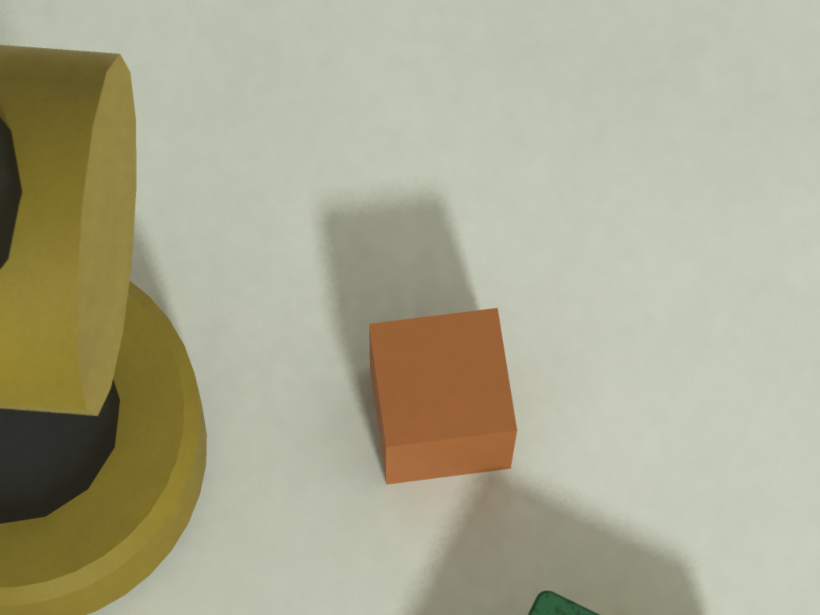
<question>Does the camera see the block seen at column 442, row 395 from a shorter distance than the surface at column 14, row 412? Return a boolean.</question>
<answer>False</answer>
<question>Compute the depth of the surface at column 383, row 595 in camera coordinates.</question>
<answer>Estimated at 0.660 m.</answer>
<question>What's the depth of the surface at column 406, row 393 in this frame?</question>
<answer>I'd say 0.643 m.</answer>
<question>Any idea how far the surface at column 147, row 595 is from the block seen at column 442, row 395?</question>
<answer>Close to 0.101 m.</answer>
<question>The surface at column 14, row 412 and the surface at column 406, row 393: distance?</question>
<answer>Somewhere around 0.128 m.</answer>
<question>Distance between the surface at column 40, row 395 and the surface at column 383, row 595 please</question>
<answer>Approximately 0.190 m.</answer>
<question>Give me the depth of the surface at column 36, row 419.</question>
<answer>The surface at column 36, row 419 sits about 0.567 m away.</answer>
